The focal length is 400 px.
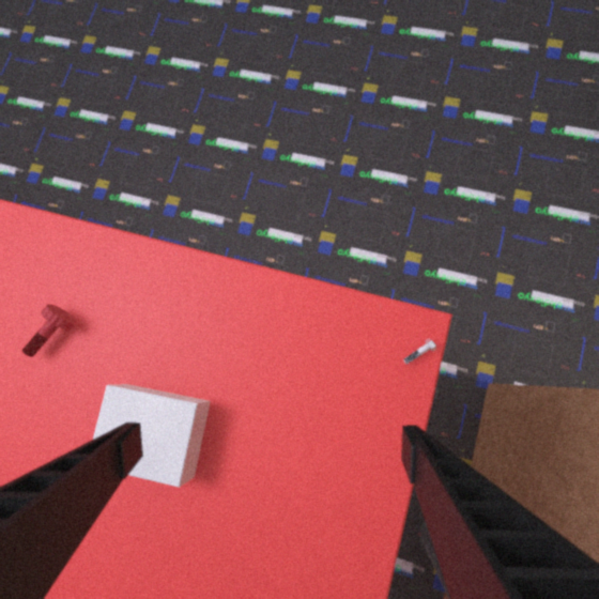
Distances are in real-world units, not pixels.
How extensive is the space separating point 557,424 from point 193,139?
123.6cm

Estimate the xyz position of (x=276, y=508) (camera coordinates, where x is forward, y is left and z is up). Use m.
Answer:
(0.327, 0.019, -0.171)

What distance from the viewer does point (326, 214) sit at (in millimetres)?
1195

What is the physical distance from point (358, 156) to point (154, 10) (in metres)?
0.927

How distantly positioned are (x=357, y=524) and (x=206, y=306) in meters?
0.222

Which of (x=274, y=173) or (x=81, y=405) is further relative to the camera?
(x=274, y=173)

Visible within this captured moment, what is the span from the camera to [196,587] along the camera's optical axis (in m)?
0.323

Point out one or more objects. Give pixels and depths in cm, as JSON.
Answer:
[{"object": "box", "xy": [160, 429], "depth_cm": 31.7}, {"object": "bolt", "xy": [420, 351], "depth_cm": 33.0}]

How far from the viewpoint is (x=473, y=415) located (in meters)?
1.045

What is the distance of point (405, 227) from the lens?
116.0 centimetres

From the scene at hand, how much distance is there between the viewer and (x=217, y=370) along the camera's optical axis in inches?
13.93

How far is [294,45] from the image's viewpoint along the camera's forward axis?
4.321 ft

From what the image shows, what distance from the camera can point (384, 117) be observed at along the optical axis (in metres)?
1.233

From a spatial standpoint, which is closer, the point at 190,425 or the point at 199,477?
the point at 190,425

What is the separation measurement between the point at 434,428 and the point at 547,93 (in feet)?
3.393

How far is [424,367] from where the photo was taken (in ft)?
1.098

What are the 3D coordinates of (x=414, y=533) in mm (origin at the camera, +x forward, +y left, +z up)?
(1010, -291, -591)
